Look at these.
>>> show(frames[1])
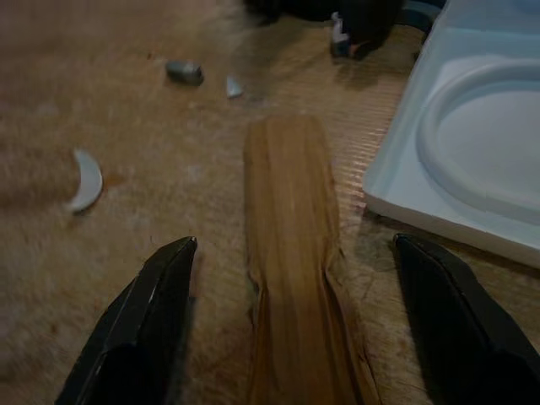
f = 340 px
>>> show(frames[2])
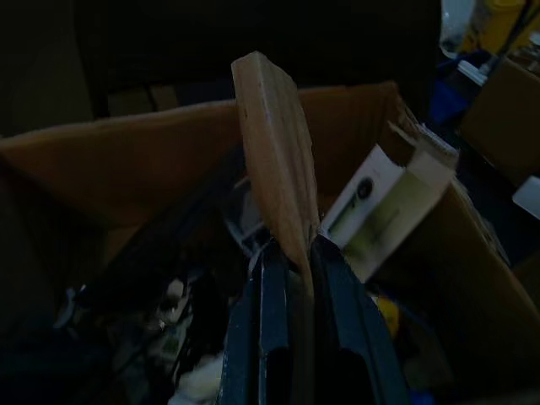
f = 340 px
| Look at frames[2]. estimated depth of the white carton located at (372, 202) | 12.7 inches. |
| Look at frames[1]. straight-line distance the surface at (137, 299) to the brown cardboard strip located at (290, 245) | 2.0 inches. |
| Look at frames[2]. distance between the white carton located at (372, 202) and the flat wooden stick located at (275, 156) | 9.5 inches. |
